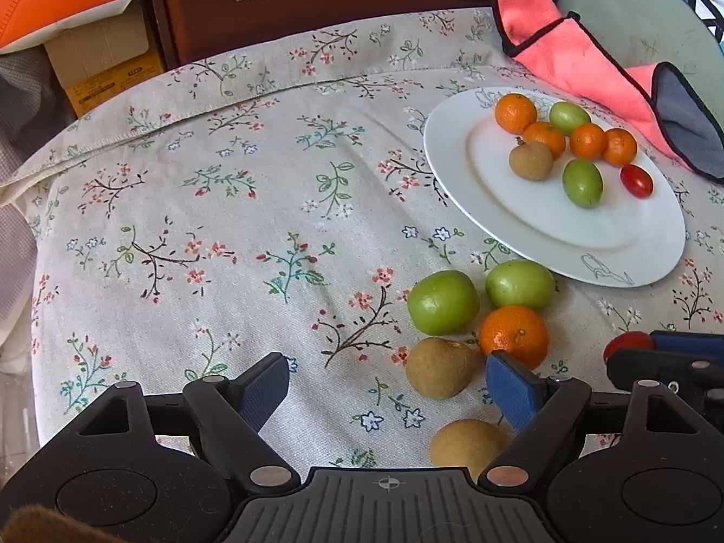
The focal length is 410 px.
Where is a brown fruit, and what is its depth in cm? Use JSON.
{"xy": [440, 367], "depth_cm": 15.8}
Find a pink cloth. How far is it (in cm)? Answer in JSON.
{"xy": [569, 44], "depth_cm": 35.7}
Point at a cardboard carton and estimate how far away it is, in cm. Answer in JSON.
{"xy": [109, 66], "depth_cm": 33.6}
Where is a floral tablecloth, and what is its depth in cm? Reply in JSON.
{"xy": [228, 212], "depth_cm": 22.9}
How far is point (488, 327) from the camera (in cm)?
17.6
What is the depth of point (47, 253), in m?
0.200
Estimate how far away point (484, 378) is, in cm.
18.2
